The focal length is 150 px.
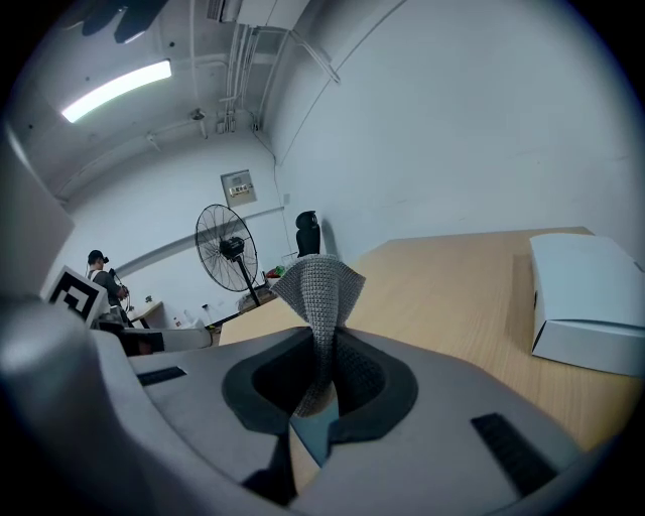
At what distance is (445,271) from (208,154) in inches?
117.08

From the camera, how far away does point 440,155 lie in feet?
1.761

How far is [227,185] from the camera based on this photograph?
1.978 m

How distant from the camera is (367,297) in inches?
15.02

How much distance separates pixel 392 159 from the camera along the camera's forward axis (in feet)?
2.506

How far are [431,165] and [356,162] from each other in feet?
1.801

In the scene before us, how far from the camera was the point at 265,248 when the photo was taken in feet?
7.526

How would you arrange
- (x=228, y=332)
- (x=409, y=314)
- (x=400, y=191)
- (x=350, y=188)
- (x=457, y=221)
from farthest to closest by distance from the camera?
(x=350, y=188) → (x=400, y=191) → (x=457, y=221) → (x=228, y=332) → (x=409, y=314)

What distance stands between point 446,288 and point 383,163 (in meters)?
0.833

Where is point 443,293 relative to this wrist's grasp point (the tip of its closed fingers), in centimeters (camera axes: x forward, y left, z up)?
(16.8, -26.7, -3.5)

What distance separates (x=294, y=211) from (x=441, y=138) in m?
1.970

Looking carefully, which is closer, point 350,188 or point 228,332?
point 228,332

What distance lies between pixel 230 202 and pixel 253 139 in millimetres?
1147

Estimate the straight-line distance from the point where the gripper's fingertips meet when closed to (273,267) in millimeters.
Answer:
2385

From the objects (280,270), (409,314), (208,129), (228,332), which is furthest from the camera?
(208,129)

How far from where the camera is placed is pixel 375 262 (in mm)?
621

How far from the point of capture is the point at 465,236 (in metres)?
0.523

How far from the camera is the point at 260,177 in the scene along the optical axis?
218.9cm

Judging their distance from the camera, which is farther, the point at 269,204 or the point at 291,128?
the point at 269,204

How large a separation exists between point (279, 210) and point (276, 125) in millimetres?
1283

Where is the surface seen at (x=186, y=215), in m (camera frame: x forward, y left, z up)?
(1.738, 1.956, 0.541)

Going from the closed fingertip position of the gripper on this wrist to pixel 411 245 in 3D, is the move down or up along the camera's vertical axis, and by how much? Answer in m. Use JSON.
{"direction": "up", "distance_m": 0.089}

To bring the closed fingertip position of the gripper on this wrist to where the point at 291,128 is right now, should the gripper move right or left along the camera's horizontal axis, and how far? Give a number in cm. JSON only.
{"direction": "left", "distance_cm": 36.9}

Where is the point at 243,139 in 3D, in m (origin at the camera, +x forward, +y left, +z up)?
(1.999, 1.304, 1.853)

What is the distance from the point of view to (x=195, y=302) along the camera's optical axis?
1867 mm

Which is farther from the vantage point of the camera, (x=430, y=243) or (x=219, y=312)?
(x=219, y=312)

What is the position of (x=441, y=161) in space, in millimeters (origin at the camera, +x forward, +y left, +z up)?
(545, -553, 425)
